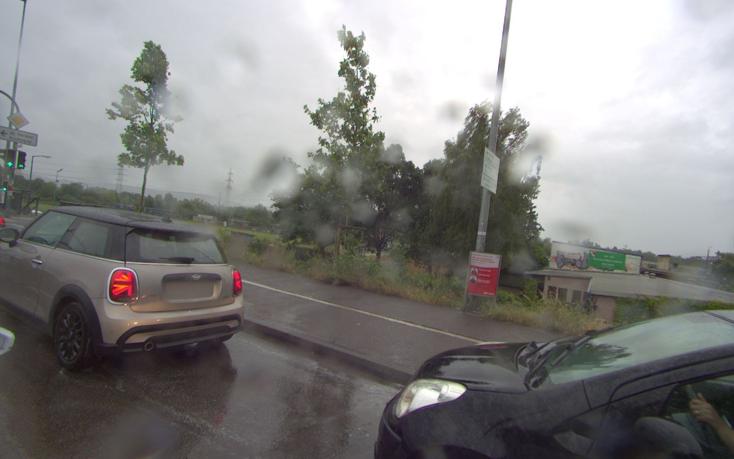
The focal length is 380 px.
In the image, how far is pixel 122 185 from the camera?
21.1 m

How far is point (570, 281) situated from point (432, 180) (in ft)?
50.6

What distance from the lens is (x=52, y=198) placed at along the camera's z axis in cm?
1937

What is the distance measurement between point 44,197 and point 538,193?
51.4 m

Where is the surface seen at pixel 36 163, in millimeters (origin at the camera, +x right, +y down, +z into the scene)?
(-16576, -3644, 18840)

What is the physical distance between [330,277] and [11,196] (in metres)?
18.8

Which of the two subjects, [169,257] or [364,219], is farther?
[364,219]

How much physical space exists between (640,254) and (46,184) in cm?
5732

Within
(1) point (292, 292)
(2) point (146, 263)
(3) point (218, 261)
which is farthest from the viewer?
(1) point (292, 292)

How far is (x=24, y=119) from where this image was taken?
725 inches

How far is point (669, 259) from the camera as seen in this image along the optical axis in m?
52.0

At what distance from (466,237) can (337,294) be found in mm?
28090

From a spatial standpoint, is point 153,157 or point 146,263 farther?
point 153,157

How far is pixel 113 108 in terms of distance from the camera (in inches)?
648

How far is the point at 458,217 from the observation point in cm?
3329

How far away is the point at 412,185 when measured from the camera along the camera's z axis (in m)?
41.0

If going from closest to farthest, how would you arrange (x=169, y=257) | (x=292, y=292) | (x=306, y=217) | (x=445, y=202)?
1. (x=169, y=257)
2. (x=292, y=292)
3. (x=445, y=202)
4. (x=306, y=217)

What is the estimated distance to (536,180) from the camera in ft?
105

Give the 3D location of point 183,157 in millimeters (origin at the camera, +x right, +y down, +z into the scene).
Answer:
(-8515, -3641, 17368)

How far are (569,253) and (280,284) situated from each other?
2011 inches

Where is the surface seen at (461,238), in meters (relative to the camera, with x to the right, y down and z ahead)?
(8.10, -0.07, 33.03)

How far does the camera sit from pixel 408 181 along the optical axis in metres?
39.1

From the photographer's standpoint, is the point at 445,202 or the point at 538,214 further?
the point at 538,214
